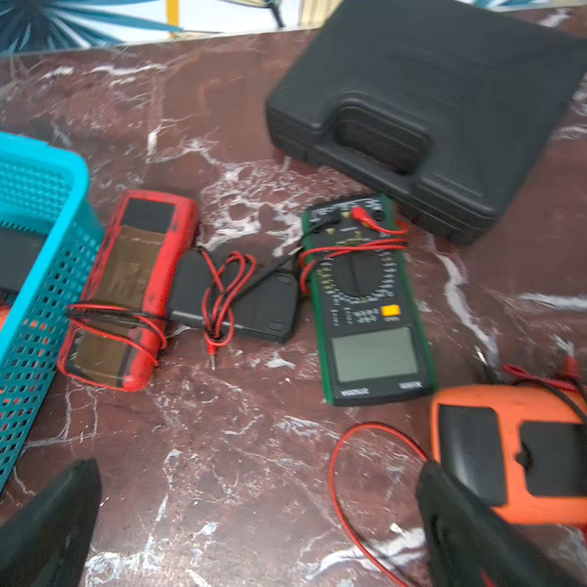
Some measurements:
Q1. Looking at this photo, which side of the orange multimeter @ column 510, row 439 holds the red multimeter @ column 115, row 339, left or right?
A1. Left

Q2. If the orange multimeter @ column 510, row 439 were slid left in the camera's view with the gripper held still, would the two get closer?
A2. Yes

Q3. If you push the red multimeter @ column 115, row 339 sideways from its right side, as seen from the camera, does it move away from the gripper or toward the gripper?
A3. Away from the gripper

